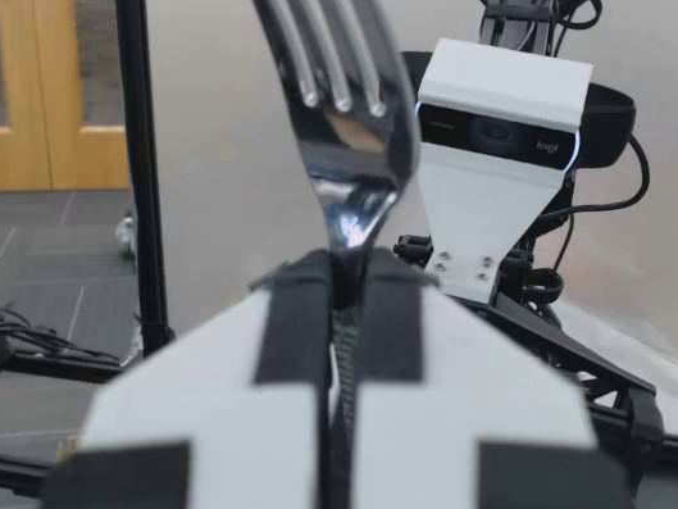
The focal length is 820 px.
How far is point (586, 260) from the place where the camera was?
923 mm

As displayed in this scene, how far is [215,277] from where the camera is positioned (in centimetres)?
80.4

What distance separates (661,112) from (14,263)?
2.657 meters

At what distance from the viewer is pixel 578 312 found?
3.111ft

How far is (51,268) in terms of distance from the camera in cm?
294.3

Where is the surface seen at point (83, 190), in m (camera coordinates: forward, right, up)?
(3.743, -1.166, 0.293)

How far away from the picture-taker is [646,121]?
0.808 metres

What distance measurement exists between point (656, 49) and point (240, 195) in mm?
416

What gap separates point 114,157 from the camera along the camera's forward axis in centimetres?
368.6

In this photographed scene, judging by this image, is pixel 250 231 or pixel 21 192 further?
pixel 21 192

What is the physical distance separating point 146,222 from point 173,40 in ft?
0.541

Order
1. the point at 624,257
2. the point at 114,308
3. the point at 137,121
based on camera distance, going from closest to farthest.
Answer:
the point at 137,121 < the point at 624,257 < the point at 114,308

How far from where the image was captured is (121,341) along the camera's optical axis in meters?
2.444

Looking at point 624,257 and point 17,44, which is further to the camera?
point 17,44

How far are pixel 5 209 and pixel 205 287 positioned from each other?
303.1 cm

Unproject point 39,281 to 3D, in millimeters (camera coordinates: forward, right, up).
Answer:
(2832, -1041, -94)

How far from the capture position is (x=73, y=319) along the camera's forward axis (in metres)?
2.566
